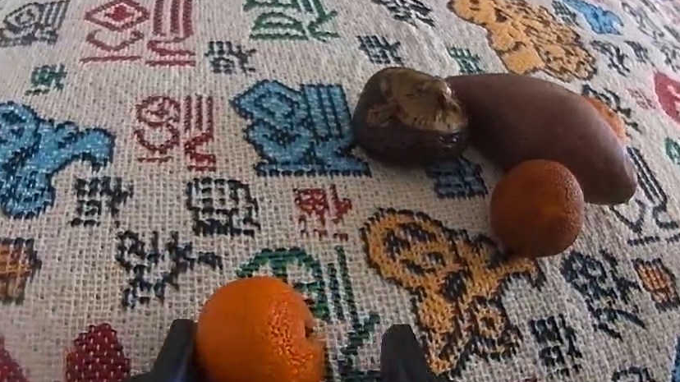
> If this scene were split into depth-ordered layers for compositing, would the layer for the sweet potato sit below the layer for the bright orange mandarin at (261, 346)?
Yes
> Sweeping the sweet potato farther from the bright orange mandarin at (261, 346): fingers go on which side of the sweet potato, left or right, in the camera view?
Left
> Rotating the picture 90 degrees counterclockwise, which would sit farther left, the darker mandarin at (536, 207) or the dark brown fruit at (410, 115)?
The dark brown fruit
> Imagine looking back at the camera from the far side of the scene. Would the bright orange mandarin at (261, 346) be on your left or right compared to the sweet potato?
Right
> If the robot grabbed the dark brown fruit at (410, 115) when it meant to grab the darker mandarin at (536, 207), did it err to the right or left?
Left
> Which sits closer to the frame's left border: the darker mandarin at (536, 207) or the dark brown fruit at (410, 115)?
The dark brown fruit
